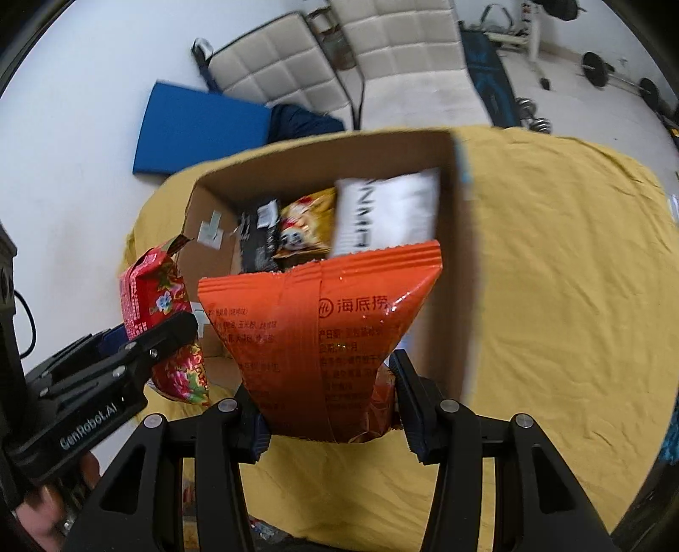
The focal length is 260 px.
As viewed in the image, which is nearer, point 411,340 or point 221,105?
point 411,340

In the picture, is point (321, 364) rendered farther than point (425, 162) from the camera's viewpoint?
No

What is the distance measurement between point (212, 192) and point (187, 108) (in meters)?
0.512

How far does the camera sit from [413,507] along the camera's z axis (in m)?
0.256

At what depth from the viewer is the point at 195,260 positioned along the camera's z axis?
1.036 feet

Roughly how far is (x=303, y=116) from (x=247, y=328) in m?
0.905

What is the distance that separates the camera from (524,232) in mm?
267

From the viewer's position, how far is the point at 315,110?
2.639 feet

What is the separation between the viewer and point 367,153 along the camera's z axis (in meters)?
0.248

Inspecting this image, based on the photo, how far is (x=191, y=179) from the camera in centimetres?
50.5

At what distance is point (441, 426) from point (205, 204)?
37.0cm

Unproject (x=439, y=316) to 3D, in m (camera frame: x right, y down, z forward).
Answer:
(0.115, 0.032, 0.278)

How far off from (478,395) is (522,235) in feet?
0.675

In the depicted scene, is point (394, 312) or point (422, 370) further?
point (422, 370)

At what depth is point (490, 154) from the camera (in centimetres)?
29.0

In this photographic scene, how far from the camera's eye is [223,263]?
1.200ft

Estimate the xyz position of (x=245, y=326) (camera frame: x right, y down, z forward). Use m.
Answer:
(-0.025, 0.010, 0.067)
